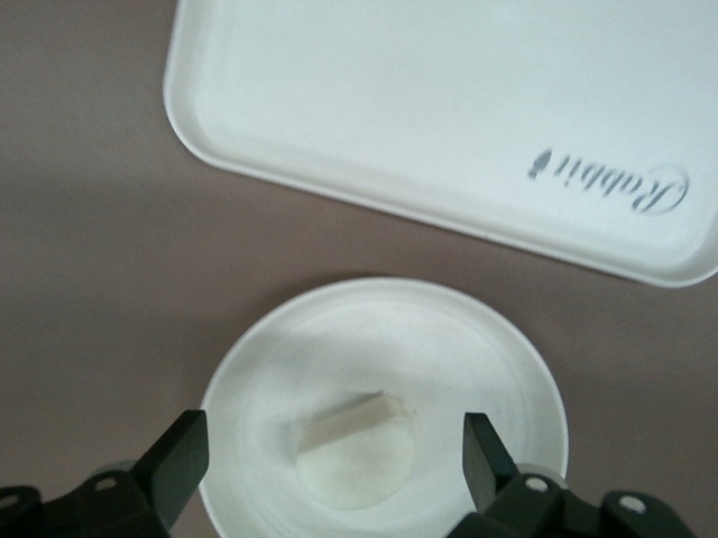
Does the point located at column 358, row 457 fall at a range of less than 11 centimetres from the camera? Return a boolean. -> false
What's the distance between the spot at pixel column 548, row 200 and the spot at pixel column 430, row 209? -> 6.3 centimetres
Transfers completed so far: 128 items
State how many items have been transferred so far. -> 128 items
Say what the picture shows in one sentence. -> A black gripper is positioned over a round white plate with a pale object on it, near a white rectangular tray on a brownish surface.
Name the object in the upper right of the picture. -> A white rectangular tray
Checking: how far is the spot at pixel column 508, row 426 from my camera right now? -> 24.8 centimetres
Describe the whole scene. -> A white rectangular tray with dark cursive lettering, upside down in this view, lies on a brownish surface. Below it is a round white plate holding a small pale object with a rounded edge. Two black gripper fingers reach in from the bottom corners, on either side of the plate.
